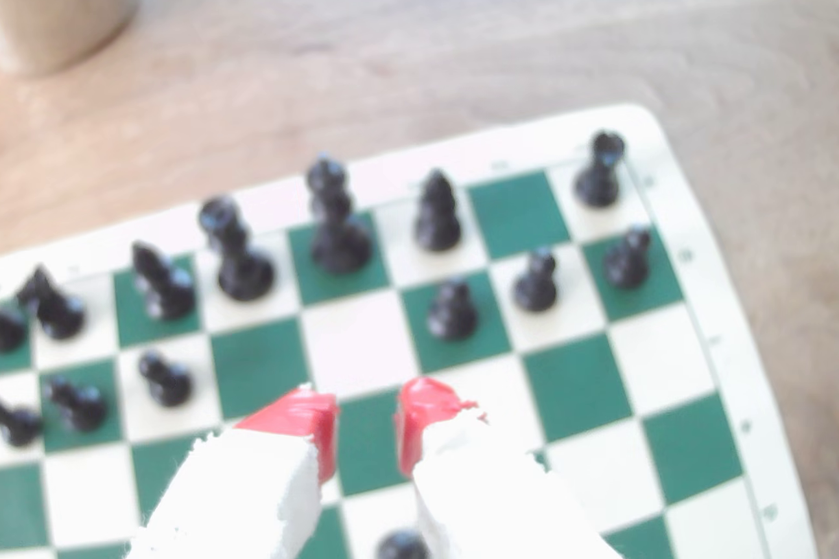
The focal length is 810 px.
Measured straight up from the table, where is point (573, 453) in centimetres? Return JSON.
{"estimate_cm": 0.0}
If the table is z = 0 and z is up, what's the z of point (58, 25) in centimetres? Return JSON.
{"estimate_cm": 2.6}
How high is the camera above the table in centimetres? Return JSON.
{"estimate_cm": 28.0}
